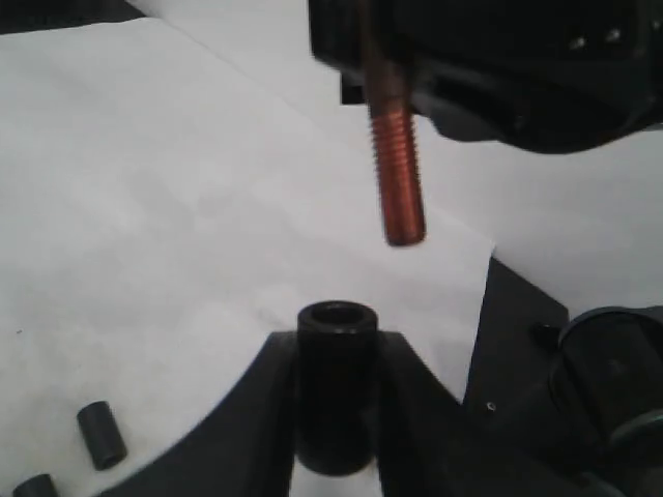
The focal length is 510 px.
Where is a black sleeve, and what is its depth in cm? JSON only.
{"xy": [337, 398], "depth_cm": 10.3}
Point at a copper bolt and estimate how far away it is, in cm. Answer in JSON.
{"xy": [399, 176], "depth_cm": 9.9}
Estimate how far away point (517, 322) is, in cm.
60.2
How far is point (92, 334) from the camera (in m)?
0.353
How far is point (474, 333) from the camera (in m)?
0.549
